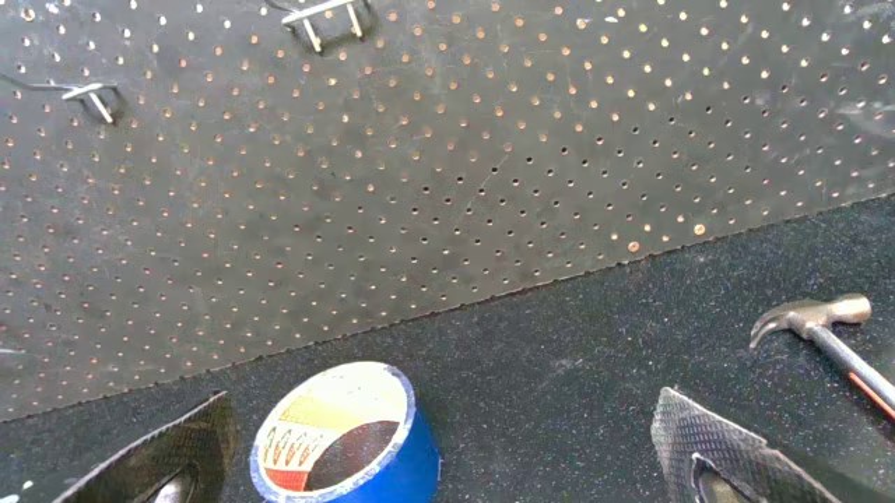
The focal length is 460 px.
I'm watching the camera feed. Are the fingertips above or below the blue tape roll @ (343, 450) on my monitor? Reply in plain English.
In the frame, the fingertips are above the blue tape roll @ (343, 450).
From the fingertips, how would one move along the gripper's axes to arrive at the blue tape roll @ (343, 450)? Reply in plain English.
Reaching the blue tape roll @ (343, 450) means the fingers travel 6.6 centimeters to the left, 17.0 centimeters down and 12.0 centimeters forward.
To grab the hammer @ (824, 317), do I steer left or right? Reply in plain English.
Measured against the claw, the hammer @ (824, 317) lies right.
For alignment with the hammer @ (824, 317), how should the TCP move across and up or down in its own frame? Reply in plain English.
The alignment correction needed for the hammer @ (824, 317) in the end effector's frame is 20.7 centimeters to the right and 7.5 centimeters down.
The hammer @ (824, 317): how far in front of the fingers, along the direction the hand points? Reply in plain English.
Along where the gripper points, the separation between its tips and the hammer @ (824, 317) is 13.5 centimeters.
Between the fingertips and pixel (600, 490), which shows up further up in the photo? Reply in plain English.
The fingertips are further up in the photo.
